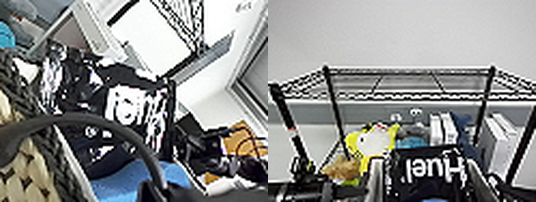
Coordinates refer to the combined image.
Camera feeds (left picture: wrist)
viewer distance to the surface at 211,110 (meters): 3.84
the surface at 7,35-the surface at 251,121 closer to camera: surface at 7,35
the surface at 245,18 depth (meters): 1.54
the surface at 260,121 to the surface at 226,86 dist (meters): 0.86
